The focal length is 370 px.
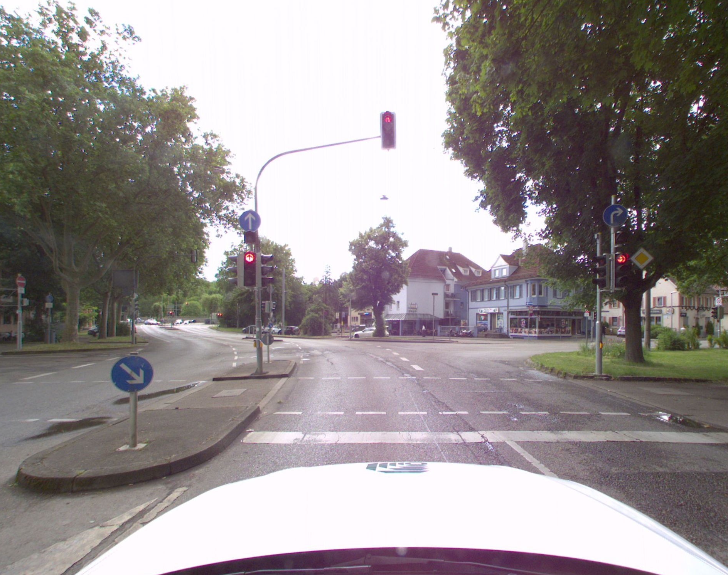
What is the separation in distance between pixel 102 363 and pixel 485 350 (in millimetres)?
19149

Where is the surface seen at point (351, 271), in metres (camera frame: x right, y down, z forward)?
(-1.07, -1.41, 36.45)

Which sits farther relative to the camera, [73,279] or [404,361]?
[73,279]

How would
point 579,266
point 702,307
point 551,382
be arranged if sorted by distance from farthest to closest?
point 702,307 → point 579,266 → point 551,382

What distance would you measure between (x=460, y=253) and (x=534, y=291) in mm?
20239

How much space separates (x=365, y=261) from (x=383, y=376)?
2512cm

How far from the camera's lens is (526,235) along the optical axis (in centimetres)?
1608

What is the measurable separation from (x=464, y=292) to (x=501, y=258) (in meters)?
13.0

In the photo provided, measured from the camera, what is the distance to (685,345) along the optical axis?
77.6ft

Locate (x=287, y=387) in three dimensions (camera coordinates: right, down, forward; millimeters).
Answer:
(-1740, 2280, 8586)

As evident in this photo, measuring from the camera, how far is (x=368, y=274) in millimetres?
37031

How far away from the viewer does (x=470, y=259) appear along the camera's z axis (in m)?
65.9

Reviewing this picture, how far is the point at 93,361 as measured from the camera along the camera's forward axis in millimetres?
17078

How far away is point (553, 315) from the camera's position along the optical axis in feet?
139

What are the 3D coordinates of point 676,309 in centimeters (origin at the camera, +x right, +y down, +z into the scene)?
(4177, 281, 4670)

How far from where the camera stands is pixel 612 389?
804 cm

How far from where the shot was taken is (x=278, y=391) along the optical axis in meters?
8.12

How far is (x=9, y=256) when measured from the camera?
2923cm

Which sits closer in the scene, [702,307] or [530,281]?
[530,281]

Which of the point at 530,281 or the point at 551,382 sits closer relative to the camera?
the point at 551,382

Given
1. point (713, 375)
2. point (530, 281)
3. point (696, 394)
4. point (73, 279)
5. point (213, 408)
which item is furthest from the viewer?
point (530, 281)

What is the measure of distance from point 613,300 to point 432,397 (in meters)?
9.24

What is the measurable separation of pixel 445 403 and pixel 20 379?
42.4 ft
